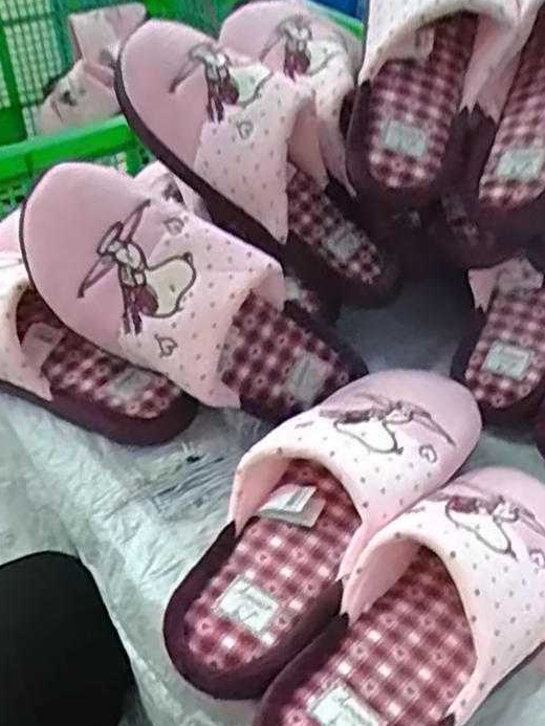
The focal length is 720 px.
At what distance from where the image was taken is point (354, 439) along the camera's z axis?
419mm

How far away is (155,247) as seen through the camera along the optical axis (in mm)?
482

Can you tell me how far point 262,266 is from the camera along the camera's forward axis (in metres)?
0.49

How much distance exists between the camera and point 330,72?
21.97 inches

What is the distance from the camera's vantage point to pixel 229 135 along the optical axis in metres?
0.54

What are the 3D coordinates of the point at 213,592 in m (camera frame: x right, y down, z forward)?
(-0.034, 0.133, 0.404)

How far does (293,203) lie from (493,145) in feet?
0.51

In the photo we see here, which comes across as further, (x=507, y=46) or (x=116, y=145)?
(x=116, y=145)

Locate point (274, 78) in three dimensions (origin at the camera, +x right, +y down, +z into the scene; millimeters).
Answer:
(3, -200, 542)

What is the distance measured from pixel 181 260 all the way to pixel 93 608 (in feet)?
0.88

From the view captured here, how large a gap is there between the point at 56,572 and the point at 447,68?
1.561 feet

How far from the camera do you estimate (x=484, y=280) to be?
1.920ft

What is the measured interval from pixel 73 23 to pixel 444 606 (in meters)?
1.43

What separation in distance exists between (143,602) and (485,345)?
32.9cm

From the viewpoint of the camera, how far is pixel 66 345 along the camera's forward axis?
55.5cm

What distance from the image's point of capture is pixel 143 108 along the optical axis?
0.60 meters

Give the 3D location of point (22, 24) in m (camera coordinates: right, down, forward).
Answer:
(-0.456, -0.615, 1.453)

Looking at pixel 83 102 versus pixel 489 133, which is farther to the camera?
pixel 83 102

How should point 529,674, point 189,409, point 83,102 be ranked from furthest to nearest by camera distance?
point 83,102 > point 189,409 > point 529,674

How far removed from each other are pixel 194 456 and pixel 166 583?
0.327ft

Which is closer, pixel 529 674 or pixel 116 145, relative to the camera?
pixel 529 674

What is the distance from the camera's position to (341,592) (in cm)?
39.4

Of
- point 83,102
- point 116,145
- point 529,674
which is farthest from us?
point 83,102
